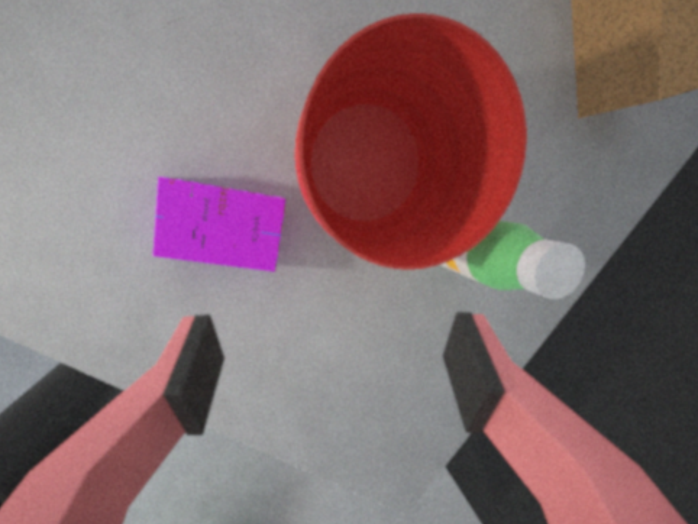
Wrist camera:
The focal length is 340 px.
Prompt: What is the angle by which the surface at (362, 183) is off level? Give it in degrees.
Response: About 0°

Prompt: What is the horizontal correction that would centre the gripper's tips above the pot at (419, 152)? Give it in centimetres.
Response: About 9.3 centimeters

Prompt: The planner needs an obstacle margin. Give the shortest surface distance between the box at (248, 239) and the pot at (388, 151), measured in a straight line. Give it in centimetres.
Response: About 1.5 centimeters

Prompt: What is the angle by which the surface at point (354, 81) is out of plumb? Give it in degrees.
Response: About 14°

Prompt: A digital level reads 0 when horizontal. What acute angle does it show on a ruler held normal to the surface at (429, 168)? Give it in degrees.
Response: About 22°

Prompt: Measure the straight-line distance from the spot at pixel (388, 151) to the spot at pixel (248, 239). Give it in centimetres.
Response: About 13.1 centimeters

